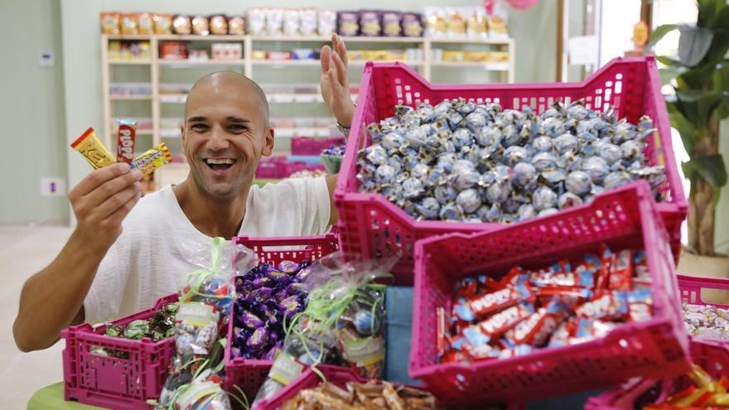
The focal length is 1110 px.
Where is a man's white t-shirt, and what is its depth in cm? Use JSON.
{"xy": [171, 229], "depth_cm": 187.0}
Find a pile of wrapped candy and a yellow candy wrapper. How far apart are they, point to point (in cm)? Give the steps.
Pile of wrapped candy: pixel (501, 161), depth ≈ 146.8 cm
Yellow candy wrapper: pixel (93, 150), depth ≈ 152.9 cm
Difference across the image ≈ 55.7 cm
Depth difference = 152.9 - 146.8 = 6.1 cm
Distance = sqrt(difference across the image^2 + depth difference^2) = sqrt(55.7^2 + 6.1^2) = 56.0 cm
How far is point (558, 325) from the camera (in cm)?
129.1
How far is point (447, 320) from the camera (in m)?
1.36
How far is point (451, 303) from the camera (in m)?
1.39
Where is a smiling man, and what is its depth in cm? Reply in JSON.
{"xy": [179, 214], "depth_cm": 190.0}
